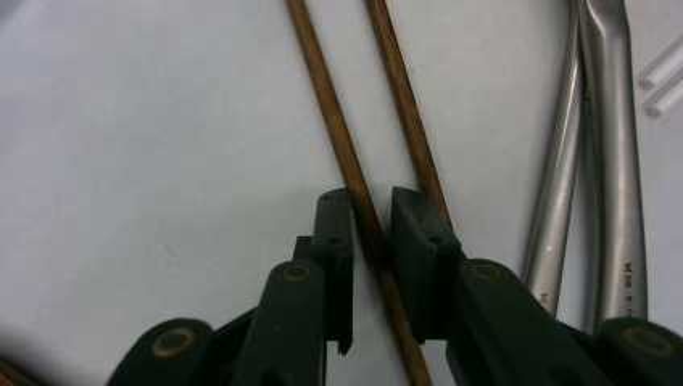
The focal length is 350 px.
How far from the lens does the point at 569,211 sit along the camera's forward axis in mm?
110

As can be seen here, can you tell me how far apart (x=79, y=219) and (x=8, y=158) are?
0.03 meters

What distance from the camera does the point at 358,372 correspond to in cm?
11.3

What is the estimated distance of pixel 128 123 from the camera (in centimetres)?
10.6

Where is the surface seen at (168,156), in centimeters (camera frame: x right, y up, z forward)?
(-5.3, 1.1, 10.7)

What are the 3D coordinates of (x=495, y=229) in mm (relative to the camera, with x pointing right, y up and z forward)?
(49, -11, 112)

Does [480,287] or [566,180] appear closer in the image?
[480,287]

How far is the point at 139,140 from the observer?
0.11m

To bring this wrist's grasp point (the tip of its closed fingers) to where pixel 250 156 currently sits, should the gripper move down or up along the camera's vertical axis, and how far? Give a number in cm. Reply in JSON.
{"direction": "up", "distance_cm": 1.9}

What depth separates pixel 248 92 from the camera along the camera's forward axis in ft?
0.35

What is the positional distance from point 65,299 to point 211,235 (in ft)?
0.16

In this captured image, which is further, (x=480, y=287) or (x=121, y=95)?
(x=121, y=95)

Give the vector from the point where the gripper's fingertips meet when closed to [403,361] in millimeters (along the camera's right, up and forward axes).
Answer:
(11, -47, 0)

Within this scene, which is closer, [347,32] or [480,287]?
[480,287]

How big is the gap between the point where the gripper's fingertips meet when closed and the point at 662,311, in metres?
0.10

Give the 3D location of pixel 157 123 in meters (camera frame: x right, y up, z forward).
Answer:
(-0.057, 0.022, 0.107)

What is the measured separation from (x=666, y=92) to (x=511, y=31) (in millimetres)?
54

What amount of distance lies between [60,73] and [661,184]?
0.19 m

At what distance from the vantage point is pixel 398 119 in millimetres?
110

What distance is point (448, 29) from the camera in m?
0.11

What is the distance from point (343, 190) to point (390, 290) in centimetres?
3.2

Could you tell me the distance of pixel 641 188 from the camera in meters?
0.11

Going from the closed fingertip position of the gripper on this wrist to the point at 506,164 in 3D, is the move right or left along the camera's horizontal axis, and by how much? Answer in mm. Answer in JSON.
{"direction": "right", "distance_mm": 43}

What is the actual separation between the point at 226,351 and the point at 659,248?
5.33 inches

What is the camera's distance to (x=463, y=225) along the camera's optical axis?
112 mm
